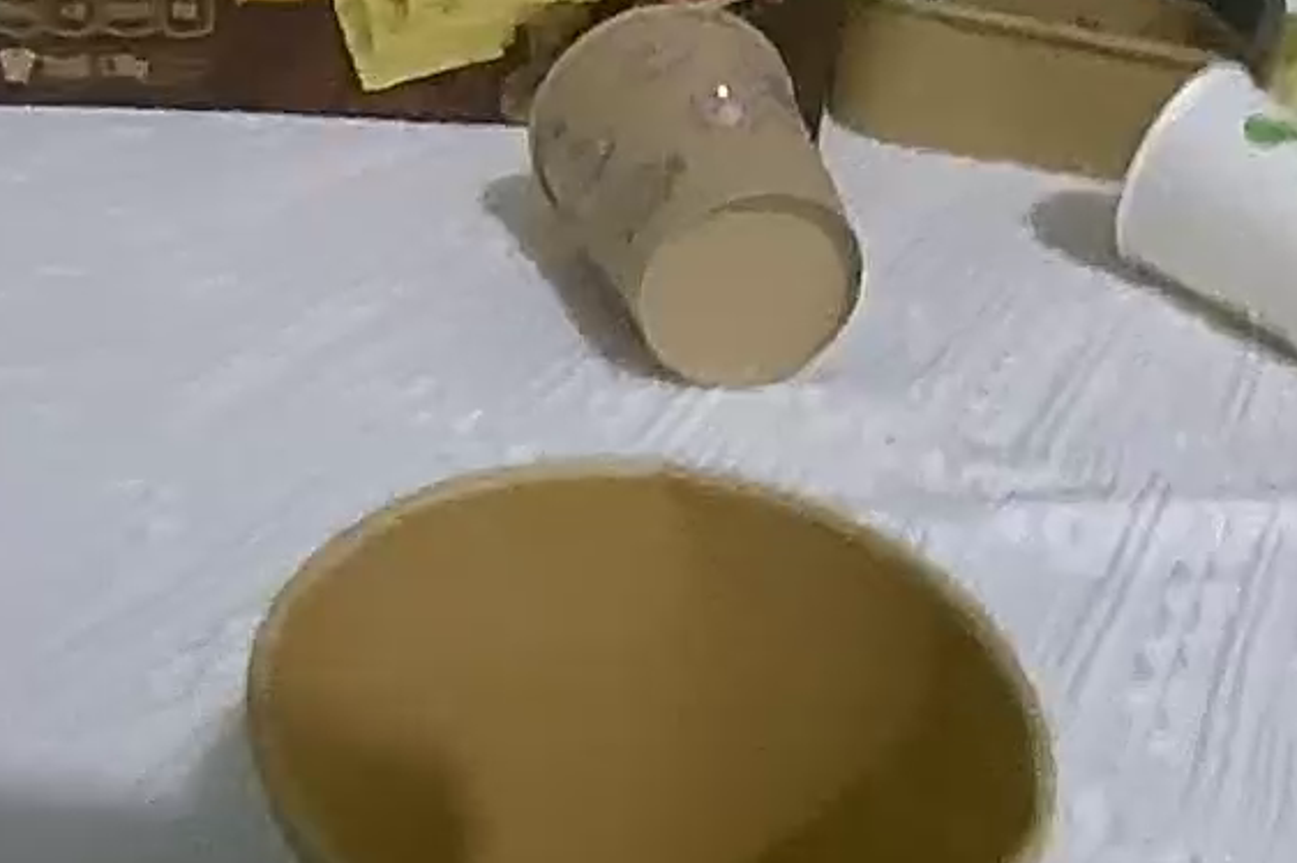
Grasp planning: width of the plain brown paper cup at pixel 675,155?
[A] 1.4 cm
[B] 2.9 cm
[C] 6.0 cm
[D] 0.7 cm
C
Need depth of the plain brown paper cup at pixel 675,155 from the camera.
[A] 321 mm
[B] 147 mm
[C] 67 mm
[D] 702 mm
A
